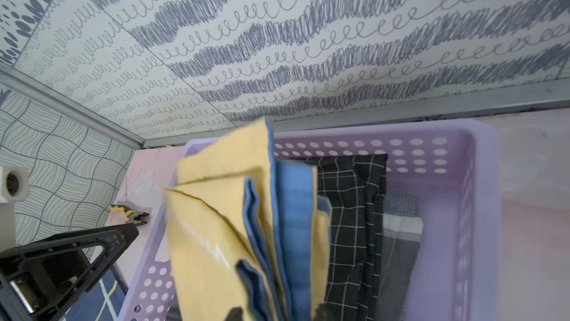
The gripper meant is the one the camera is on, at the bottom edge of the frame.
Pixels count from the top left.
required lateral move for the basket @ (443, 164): Right.
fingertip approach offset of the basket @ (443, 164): 12.1cm.
